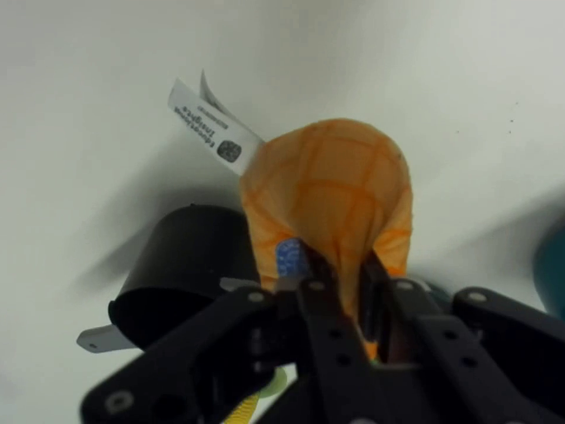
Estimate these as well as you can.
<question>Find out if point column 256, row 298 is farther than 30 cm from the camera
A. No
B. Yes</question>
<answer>A. No</answer>
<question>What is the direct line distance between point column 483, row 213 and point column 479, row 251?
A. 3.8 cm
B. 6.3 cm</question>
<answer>A. 3.8 cm</answer>
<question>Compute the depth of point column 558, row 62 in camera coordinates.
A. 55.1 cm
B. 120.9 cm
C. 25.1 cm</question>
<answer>C. 25.1 cm</answer>
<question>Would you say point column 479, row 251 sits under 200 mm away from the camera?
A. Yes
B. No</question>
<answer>B. No</answer>
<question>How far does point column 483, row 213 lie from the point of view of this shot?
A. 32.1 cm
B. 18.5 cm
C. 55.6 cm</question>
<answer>A. 32.1 cm</answer>
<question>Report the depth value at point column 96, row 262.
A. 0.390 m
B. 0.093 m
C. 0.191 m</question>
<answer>A. 0.390 m</answer>
